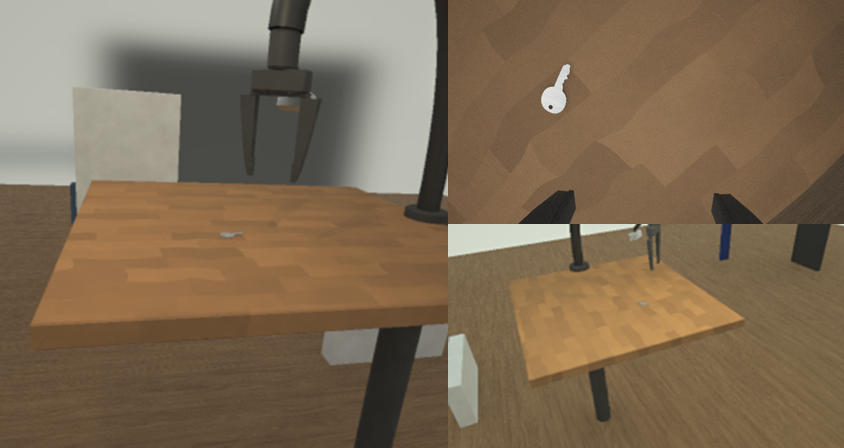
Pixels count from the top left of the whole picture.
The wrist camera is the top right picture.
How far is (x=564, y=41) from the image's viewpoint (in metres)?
0.197

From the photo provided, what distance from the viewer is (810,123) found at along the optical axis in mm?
216

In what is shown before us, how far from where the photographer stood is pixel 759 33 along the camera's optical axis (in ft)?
0.643

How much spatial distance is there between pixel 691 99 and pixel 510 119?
0.162 meters

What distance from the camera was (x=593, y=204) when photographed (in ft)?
0.763

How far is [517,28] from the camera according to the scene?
0.193 meters

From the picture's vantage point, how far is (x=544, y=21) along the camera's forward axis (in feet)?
0.632

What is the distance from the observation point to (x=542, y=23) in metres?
0.193

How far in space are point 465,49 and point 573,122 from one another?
12.9cm

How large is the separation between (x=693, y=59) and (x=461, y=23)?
21.8cm

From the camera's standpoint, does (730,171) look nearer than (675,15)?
No

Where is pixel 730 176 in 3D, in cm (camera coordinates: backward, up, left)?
(-22.7, -6.1, -7.9)

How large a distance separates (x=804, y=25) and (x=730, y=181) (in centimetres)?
16.2

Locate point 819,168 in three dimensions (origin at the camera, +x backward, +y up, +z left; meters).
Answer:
(-0.227, -0.061, -0.186)

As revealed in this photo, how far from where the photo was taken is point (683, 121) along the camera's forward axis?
21.3 cm
